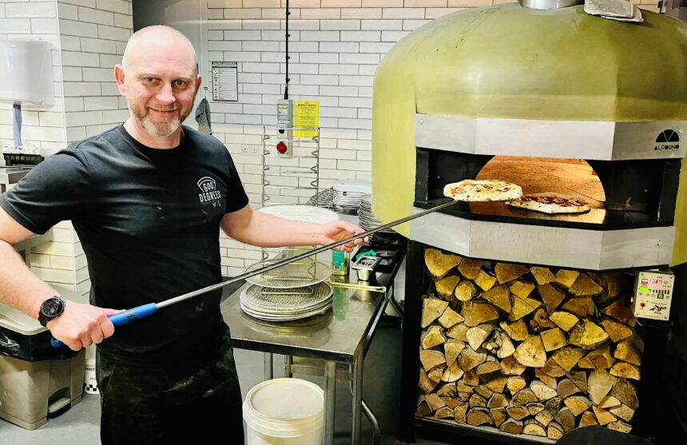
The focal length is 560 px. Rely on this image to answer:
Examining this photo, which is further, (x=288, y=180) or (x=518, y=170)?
(x=288, y=180)

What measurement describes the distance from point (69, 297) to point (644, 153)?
312 cm

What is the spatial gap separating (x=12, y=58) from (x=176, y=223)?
2471mm

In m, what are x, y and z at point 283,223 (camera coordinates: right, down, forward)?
(-0.24, 0.00, 2.27)

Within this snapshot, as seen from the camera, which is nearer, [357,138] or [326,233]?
[326,233]

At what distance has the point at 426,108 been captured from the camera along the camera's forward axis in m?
2.50

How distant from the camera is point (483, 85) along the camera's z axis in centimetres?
229

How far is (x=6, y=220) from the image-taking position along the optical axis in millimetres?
1547

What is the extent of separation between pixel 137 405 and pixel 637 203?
2.16 metres

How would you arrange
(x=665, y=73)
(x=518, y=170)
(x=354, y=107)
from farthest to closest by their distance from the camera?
(x=354, y=107), (x=518, y=170), (x=665, y=73)

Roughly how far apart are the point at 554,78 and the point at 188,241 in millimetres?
1537

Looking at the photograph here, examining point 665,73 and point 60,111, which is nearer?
point 665,73

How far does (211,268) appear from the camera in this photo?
1901 millimetres

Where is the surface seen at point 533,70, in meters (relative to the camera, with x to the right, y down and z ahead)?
(0.76, -0.61, 2.22)

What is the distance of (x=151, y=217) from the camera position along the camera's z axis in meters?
1.72

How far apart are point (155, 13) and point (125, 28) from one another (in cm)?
84

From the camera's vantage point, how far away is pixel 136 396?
1.80m

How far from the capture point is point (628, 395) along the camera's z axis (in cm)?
272

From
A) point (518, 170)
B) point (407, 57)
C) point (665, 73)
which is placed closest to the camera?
point (665, 73)

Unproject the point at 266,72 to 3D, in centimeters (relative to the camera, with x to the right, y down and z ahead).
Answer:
(-66, -129, 478)

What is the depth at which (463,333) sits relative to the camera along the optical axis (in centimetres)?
288

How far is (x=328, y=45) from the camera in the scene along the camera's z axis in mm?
4582

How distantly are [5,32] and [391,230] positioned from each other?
9.45 ft
